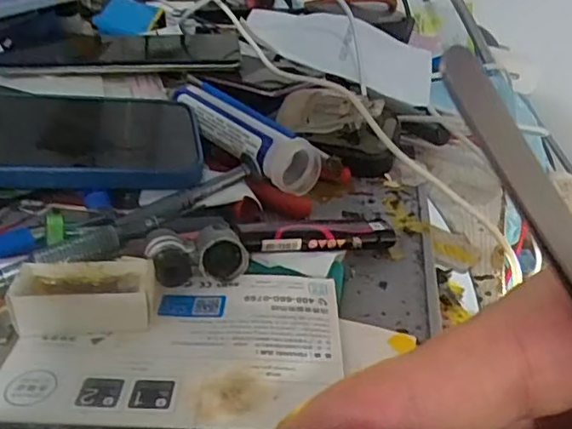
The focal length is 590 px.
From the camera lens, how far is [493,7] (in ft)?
3.180

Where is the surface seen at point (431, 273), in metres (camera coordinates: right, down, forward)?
(0.069, 0.028, 0.280)

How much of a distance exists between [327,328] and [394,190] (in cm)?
15.5

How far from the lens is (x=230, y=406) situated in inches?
7.25

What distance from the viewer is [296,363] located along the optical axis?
20.2 centimetres

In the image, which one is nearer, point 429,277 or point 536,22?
point 429,277

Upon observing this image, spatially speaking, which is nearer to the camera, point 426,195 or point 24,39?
point 426,195

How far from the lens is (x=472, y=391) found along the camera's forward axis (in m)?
0.102

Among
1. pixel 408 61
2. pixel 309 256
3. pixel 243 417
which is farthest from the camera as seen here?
pixel 408 61

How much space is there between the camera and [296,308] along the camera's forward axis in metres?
0.228

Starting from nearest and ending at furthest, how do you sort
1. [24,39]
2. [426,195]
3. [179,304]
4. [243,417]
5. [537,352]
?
[537,352], [243,417], [179,304], [426,195], [24,39]

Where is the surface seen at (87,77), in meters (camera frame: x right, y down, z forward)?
(-0.132, -0.091, 0.391)

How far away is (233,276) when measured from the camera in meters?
0.240

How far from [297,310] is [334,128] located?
158 mm

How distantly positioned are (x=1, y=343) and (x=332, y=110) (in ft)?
0.741

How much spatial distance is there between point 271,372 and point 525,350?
0.356 feet

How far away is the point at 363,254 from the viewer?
286 mm

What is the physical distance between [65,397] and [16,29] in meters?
0.366

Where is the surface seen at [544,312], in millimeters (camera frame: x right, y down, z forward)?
(47, 18, 108)

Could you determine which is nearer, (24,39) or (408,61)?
(24,39)

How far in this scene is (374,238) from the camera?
28.4cm

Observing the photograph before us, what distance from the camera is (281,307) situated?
0.745 ft

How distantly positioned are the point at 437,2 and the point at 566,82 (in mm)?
343
